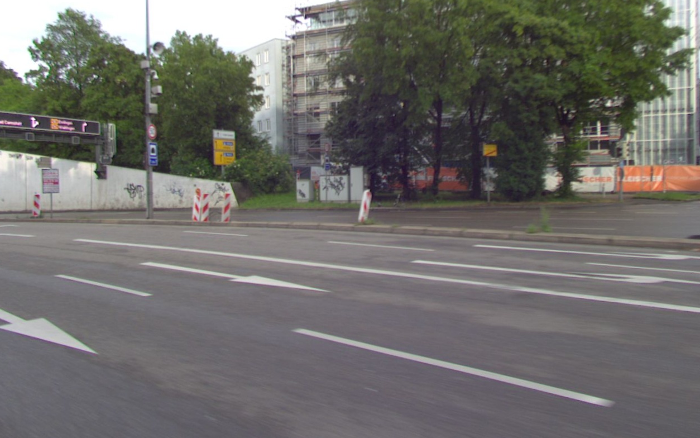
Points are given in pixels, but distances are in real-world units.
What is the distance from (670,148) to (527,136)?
2219cm

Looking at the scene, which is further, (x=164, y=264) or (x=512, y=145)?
(x=512, y=145)

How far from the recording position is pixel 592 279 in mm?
7523

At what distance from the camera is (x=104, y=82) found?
164ft

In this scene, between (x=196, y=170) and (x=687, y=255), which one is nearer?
(x=687, y=255)

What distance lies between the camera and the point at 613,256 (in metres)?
9.68

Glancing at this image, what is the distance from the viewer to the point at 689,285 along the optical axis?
704 centimetres

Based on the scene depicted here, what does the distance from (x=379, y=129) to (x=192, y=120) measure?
1445 centimetres

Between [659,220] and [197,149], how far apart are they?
33.9 metres

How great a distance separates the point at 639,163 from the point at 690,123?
19.0ft

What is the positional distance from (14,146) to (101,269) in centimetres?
5488

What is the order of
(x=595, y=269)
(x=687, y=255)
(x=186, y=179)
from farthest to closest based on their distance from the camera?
(x=186, y=179), (x=687, y=255), (x=595, y=269)

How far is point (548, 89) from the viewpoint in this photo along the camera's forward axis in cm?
2770

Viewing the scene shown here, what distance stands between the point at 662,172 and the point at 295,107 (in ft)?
121

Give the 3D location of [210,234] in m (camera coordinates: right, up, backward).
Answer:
(-3.81, -0.41, -15.13)

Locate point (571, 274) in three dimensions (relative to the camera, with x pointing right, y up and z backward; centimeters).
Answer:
(310, -75, -790)

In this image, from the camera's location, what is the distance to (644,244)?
36.7 ft

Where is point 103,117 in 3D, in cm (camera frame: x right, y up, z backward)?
(-2179, 873, -4841)

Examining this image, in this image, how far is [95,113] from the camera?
4739 centimetres

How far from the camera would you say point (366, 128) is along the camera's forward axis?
35981 millimetres

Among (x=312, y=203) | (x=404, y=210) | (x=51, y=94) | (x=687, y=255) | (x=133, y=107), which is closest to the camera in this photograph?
(x=687, y=255)

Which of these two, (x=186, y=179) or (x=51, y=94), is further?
(x=51, y=94)

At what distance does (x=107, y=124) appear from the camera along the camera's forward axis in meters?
44.4
